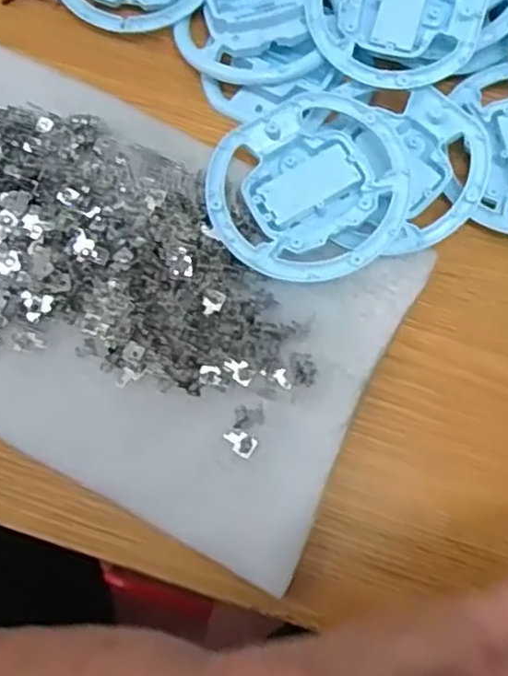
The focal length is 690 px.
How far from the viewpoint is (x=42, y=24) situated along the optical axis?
459mm

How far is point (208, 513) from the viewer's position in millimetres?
344

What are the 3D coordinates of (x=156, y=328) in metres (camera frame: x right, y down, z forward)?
(-0.049, -0.006, 0.356)

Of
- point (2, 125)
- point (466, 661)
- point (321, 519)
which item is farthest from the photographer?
point (2, 125)

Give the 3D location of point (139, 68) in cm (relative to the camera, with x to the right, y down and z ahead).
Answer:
(-7.4, -17.4, 43.1)

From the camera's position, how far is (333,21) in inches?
14.92

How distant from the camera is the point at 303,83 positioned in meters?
0.39

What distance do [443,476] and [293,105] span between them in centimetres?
21.0

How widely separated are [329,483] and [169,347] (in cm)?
10.3

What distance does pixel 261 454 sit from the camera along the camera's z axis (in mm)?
347

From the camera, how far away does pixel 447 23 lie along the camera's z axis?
0.38 m

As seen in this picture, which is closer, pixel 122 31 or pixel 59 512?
pixel 59 512

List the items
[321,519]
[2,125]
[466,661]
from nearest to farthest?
[466,661], [321,519], [2,125]

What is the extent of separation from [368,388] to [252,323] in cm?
6.8

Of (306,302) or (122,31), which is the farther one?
(122,31)

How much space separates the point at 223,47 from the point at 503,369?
0.24 meters

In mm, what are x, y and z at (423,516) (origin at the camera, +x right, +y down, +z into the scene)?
(83, 85, 349)

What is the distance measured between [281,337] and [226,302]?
0.110ft

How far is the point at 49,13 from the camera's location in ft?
1.43

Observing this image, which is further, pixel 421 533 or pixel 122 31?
pixel 122 31

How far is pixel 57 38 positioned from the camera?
1.513 ft

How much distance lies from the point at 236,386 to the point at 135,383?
0.166ft

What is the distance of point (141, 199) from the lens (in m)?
0.38
